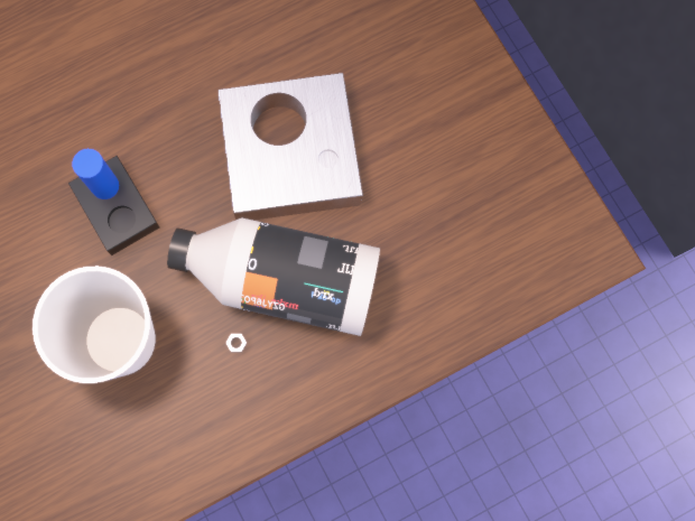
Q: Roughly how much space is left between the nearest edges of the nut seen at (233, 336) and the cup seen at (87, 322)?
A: ~5 cm
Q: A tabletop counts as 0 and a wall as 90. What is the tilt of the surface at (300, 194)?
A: ~0°
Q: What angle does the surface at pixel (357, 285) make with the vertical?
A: ~84°
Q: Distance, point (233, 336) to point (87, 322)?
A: ~11 cm
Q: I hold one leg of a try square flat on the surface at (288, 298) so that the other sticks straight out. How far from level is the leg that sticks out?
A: ~48°
